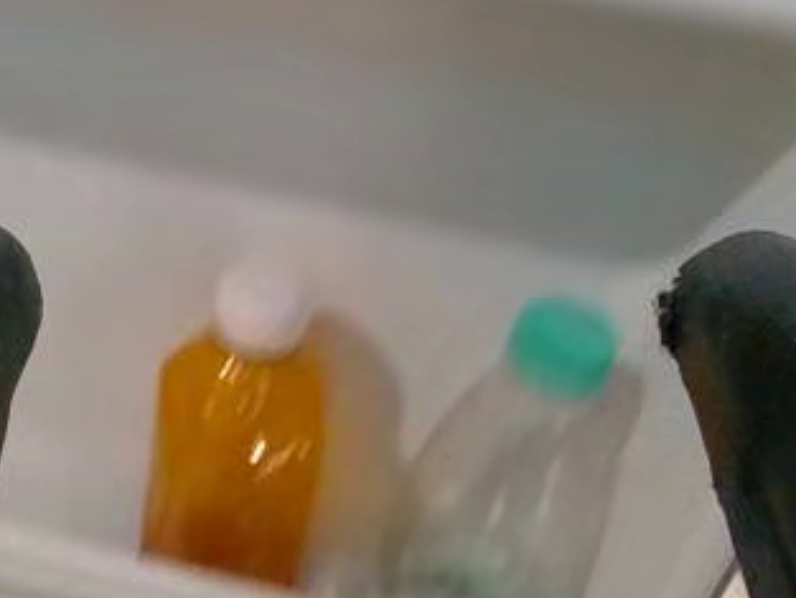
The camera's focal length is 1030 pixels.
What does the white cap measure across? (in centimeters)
2.9

